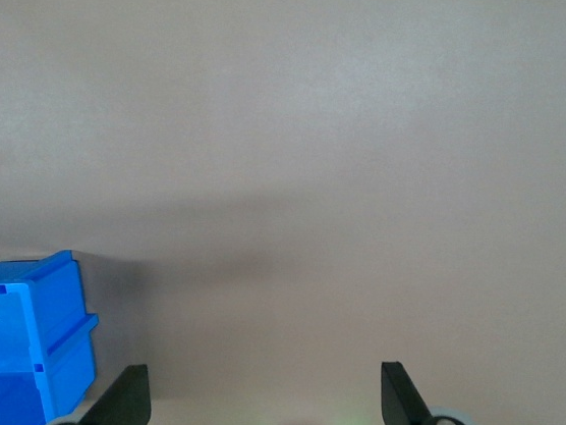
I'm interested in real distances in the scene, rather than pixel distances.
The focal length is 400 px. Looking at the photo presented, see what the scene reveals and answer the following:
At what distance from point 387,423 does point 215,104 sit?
540 mm

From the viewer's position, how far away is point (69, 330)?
621 millimetres

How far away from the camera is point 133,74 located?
1.963 ft

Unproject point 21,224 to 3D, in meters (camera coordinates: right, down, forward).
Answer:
(-0.433, 0.021, 0.656)

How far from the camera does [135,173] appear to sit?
0.629 meters

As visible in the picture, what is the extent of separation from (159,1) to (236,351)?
1.850ft

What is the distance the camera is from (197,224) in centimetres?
64.1

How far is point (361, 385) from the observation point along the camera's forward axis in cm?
68.5

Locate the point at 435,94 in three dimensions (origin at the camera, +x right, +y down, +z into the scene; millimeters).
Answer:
(225, -174, 581)

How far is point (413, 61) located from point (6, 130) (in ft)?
2.073

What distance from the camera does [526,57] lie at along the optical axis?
564 millimetres

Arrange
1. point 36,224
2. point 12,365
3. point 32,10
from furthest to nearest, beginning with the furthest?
point 12,365 → point 36,224 → point 32,10

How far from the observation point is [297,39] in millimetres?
576

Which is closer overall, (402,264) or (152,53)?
(152,53)

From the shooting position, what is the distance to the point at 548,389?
0.668 metres

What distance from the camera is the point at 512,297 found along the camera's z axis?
0.637 m

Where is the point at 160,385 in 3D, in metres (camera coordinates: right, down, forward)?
(-0.223, 0.315, 0.706)

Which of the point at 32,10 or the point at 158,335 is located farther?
the point at 158,335

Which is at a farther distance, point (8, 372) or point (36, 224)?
point (8, 372)

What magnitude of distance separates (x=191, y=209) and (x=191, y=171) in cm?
6.0

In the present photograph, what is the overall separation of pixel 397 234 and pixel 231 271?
0.277 metres

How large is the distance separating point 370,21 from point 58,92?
47.6 centimetres

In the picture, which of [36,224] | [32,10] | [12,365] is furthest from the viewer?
[12,365]
